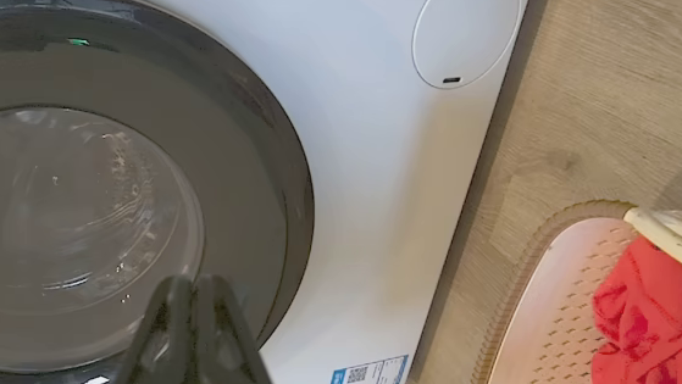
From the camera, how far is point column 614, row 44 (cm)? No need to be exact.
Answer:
58 cm
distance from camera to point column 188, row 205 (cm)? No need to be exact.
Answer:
55 cm
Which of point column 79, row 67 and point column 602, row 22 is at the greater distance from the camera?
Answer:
point column 602, row 22
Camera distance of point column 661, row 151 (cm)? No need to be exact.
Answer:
55 cm
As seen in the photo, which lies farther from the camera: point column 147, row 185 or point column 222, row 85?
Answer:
point column 147, row 185
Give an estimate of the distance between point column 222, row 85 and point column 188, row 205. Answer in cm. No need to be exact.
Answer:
14 cm
